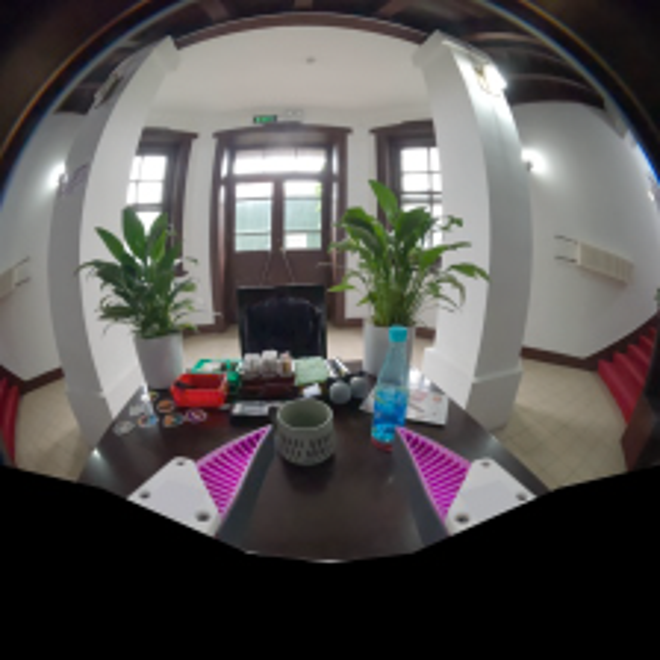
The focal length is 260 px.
Query: Estimate the distance from the camera to the spot at pixel column 195, row 225. I need it in m. Tell me briefly.
Result: Around 3.29 m.
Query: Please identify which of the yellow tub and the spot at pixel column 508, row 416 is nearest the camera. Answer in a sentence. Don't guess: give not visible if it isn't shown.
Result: not visible
Query: Does this frame include the grey-green ceramic cup? (Y/N)
Result: Y
